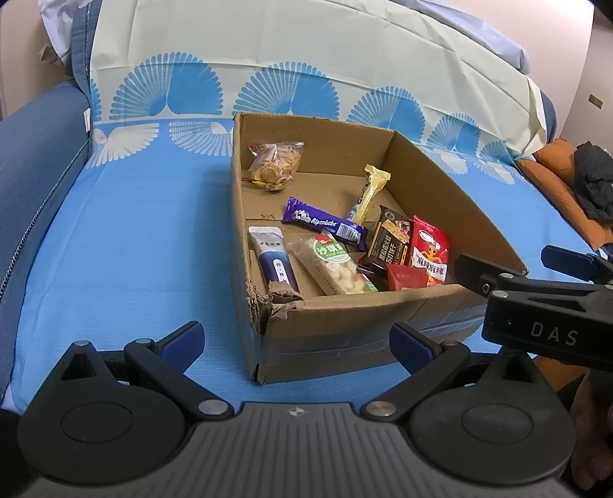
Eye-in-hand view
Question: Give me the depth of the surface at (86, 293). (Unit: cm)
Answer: 26.5

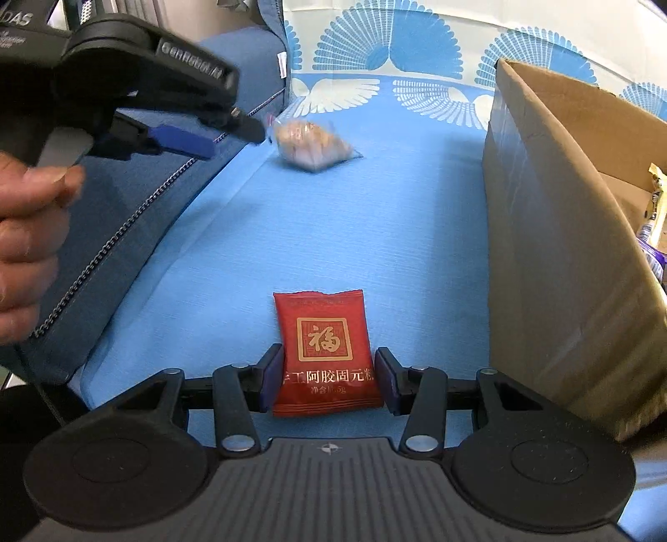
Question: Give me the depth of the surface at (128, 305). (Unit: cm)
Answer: 21.8

